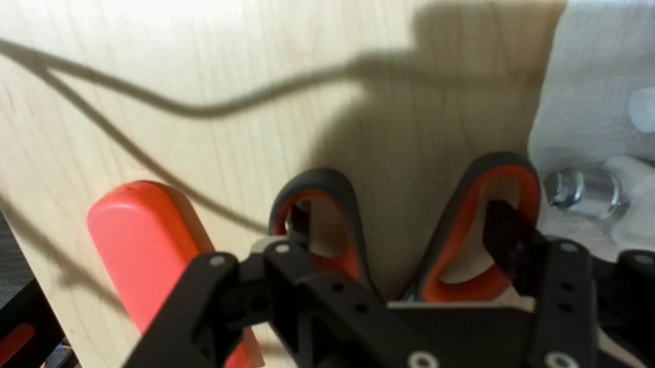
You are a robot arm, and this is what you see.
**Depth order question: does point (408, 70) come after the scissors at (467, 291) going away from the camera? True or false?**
False.

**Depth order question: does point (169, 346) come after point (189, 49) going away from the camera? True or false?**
False.

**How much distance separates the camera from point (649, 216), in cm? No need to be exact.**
Roughly 15 centimeters.

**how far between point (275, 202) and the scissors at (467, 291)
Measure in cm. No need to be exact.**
Roughly 10 centimeters.

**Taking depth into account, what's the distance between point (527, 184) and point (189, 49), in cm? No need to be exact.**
Roughly 14 centimeters.

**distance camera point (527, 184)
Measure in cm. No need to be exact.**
Roughly 15 centimeters.

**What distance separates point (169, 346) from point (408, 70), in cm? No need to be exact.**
Roughly 12 centimeters.

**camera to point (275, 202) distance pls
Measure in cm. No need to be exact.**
Roughly 16 centimeters.

